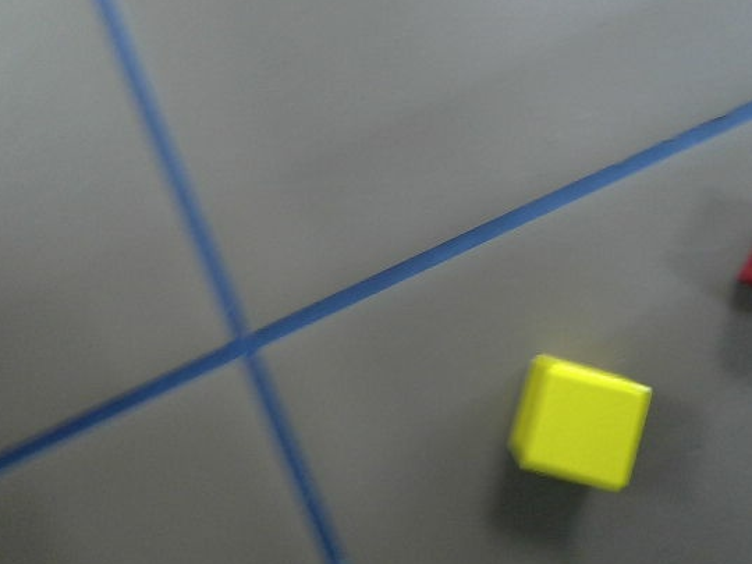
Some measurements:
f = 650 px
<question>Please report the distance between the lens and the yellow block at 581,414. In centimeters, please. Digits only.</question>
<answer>31.5</answer>
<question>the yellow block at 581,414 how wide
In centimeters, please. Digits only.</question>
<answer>6.0</answer>
